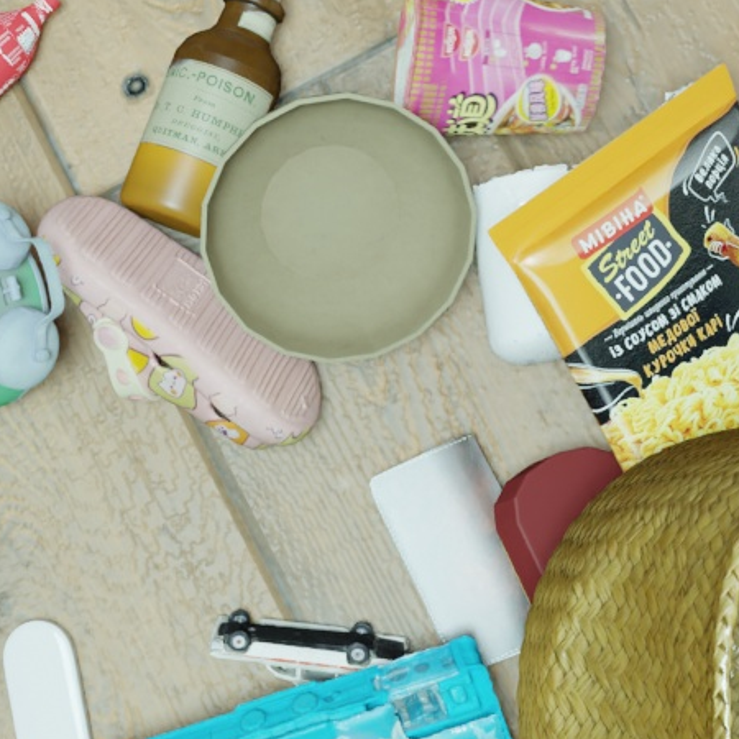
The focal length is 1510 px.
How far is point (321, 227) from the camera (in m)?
0.825
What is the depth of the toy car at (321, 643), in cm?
86.5
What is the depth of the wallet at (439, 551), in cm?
86.5
